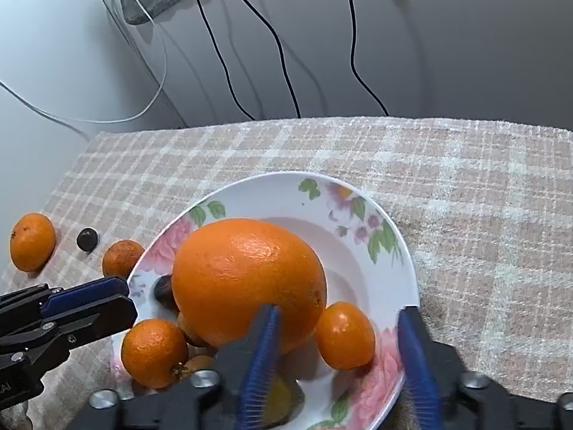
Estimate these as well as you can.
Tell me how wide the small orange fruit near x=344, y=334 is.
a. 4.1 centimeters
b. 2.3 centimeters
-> b.
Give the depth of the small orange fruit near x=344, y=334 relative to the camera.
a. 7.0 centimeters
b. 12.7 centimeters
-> b.
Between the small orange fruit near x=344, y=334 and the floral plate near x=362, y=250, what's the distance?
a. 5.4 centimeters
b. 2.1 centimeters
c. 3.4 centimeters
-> a.
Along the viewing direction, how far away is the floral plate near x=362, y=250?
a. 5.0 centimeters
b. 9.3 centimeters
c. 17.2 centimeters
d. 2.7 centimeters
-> c.
